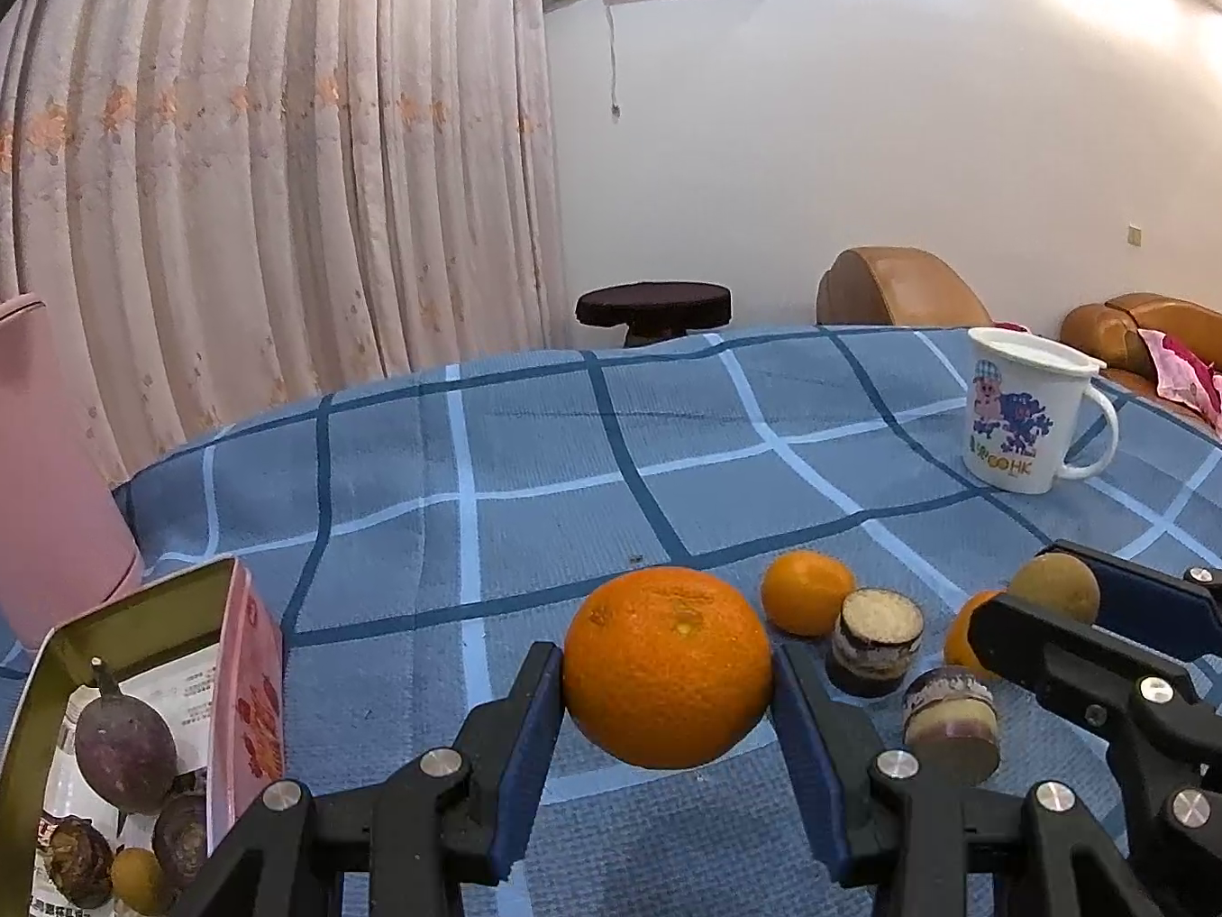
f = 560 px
Question: For my depth test, please say which of the white mug at 1030,382 and the orange at 665,651 is the farther object.
Answer: The white mug.

Question: Does the orange at 665,651 surpass 90 mm in width?
Answer: No.

